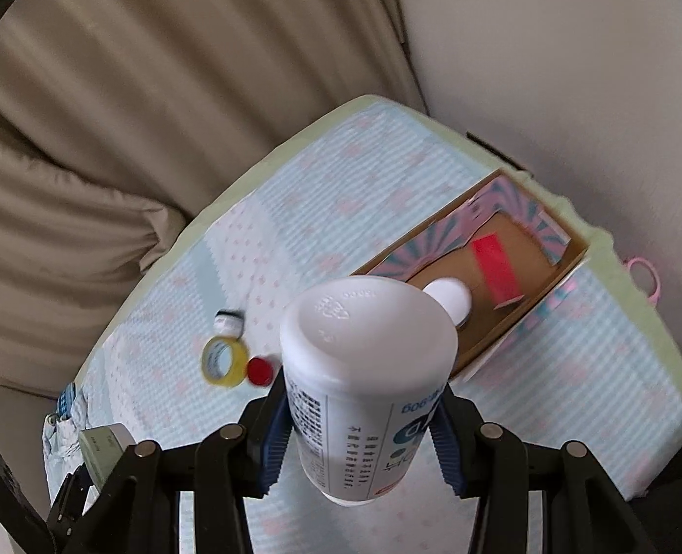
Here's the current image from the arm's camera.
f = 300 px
Which is at less depth: the white bottle at x=365, y=384 or the spot at x=336, y=312? If it isn't there, say n/a. Answer: white bottle at x=365, y=384
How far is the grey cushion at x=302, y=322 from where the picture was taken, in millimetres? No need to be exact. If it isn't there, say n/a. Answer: n/a
Which one is more distant from the lens: the spot at x=343, y=202 or the spot at x=285, y=93? Answer: spot at x=285, y=93
